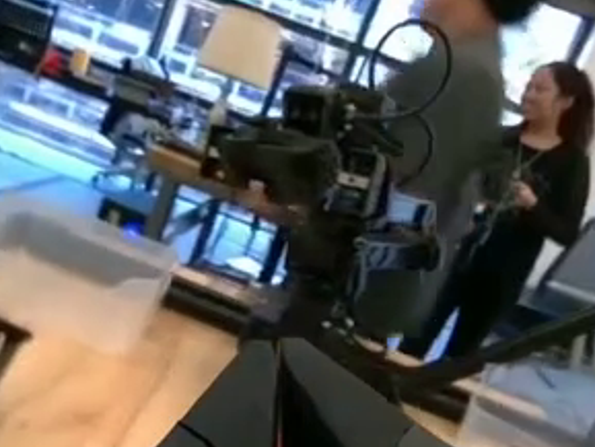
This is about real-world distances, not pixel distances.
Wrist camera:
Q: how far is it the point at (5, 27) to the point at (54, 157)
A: 3.0 feet
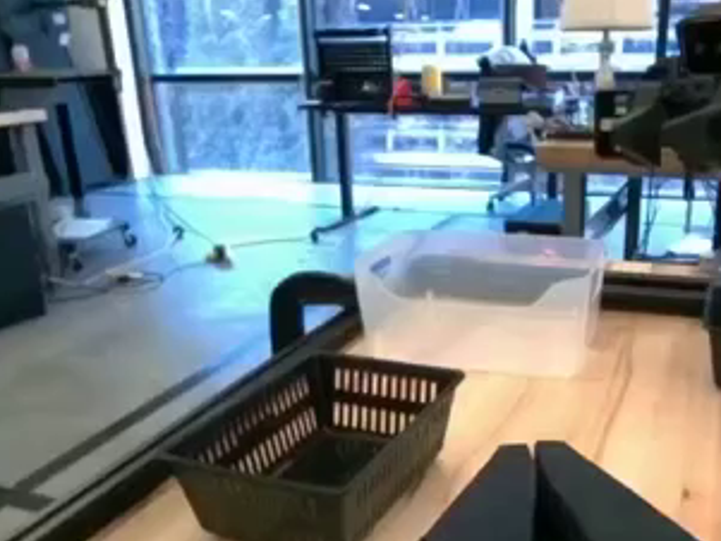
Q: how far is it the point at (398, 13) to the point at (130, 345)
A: 8.0 feet
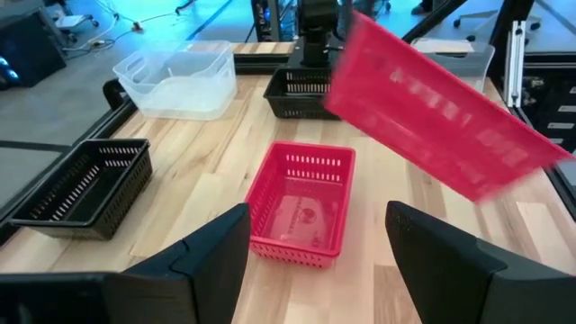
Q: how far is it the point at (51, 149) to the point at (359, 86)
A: 8.2 feet
